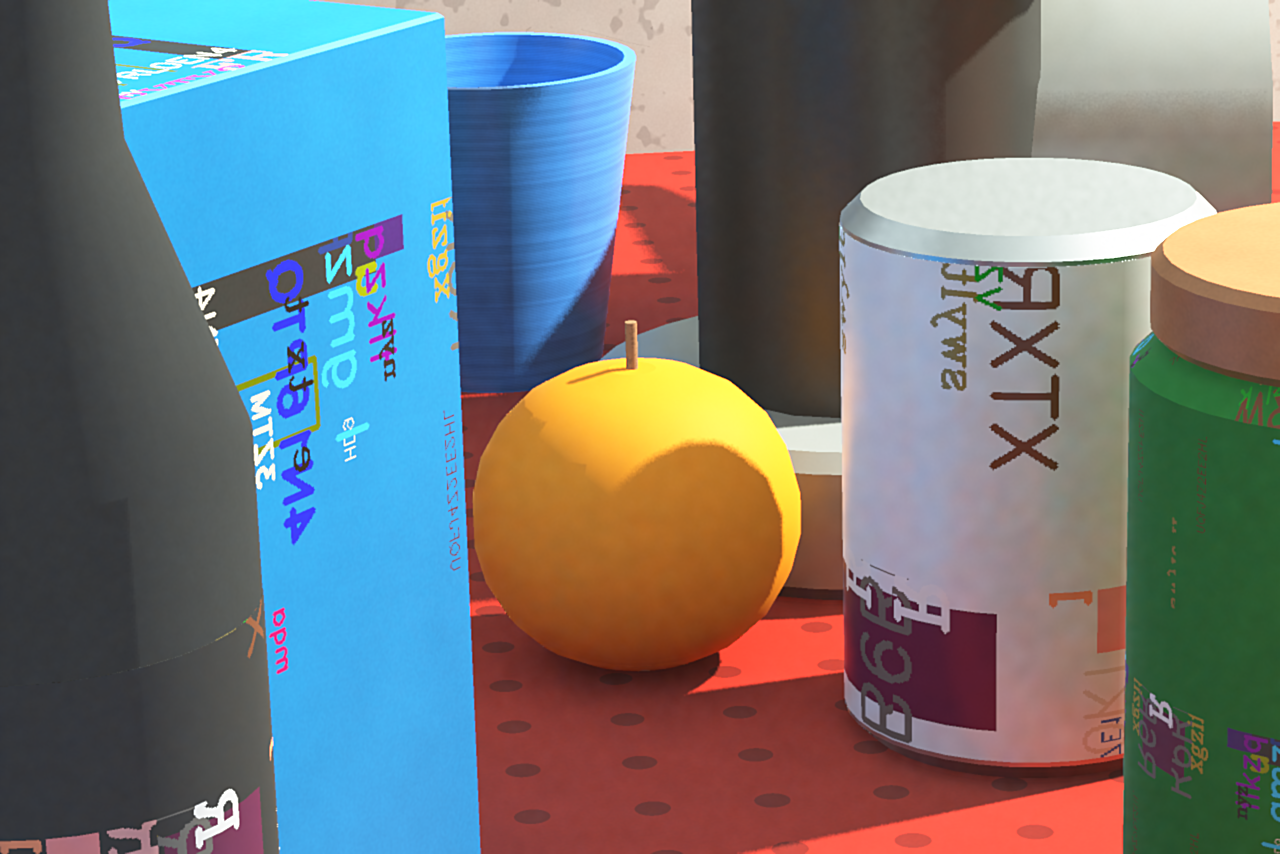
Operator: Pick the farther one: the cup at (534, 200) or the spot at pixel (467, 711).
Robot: the cup at (534, 200)
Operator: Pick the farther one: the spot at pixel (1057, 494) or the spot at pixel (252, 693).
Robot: the spot at pixel (1057, 494)
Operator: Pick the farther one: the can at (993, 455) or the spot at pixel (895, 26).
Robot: the spot at pixel (895, 26)
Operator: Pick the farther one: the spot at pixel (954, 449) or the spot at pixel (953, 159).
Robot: the spot at pixel (953, 159)
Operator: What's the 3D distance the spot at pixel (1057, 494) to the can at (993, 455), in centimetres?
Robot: 1.4 centimeters
